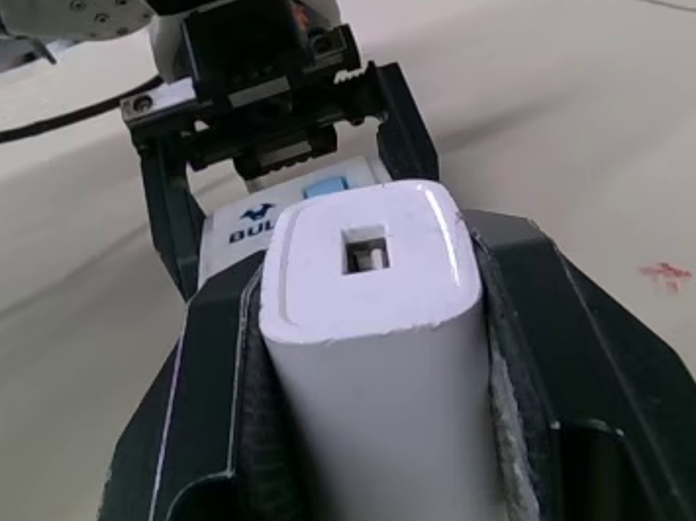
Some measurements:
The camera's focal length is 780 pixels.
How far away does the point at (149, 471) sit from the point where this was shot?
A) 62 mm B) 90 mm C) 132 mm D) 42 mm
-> A)
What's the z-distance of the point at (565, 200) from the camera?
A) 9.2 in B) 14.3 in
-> A)
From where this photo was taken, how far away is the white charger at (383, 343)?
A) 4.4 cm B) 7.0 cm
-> B)
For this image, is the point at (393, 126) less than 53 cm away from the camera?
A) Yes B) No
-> A)
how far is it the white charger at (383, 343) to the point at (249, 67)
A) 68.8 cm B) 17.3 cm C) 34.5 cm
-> B)
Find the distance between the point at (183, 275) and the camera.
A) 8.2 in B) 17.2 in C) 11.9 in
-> A)
